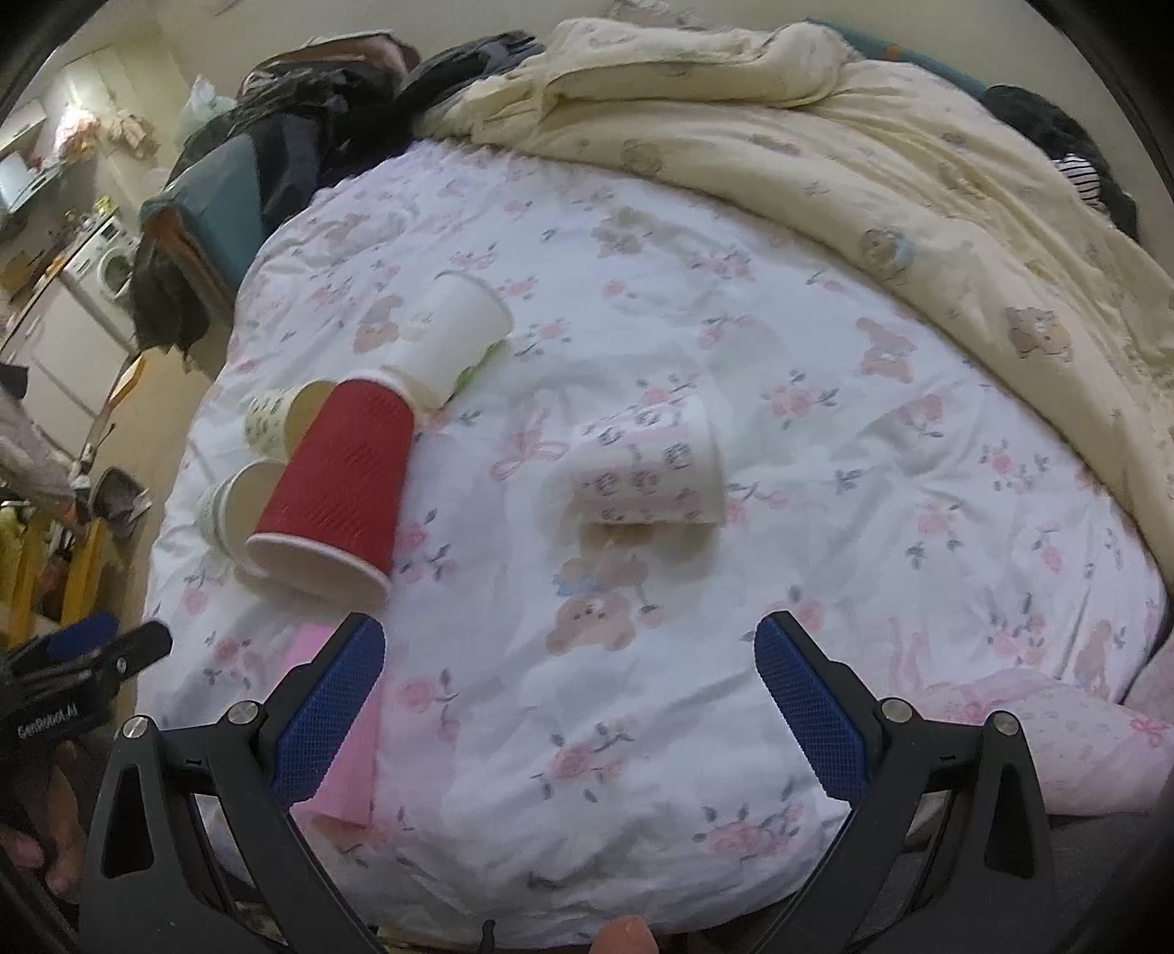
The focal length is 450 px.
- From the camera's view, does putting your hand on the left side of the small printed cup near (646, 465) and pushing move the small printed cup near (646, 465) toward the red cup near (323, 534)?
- No
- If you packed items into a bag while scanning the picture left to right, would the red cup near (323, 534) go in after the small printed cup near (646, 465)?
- No
